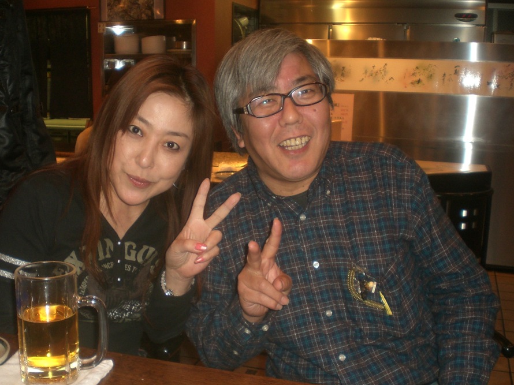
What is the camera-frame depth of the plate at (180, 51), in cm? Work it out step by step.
Opposite edges: (166, 50), (192, 52)
Actual span parallel to the image plane ≈ 18.1 cm
Span in the image = √((192 - 166)² + (52 - 50)²) = 26 px
Focal length ≈ 630 px
Distance from the camera = focal length × actual span / span in the image = 630 × 18.1 / 26 = 438.6 cm
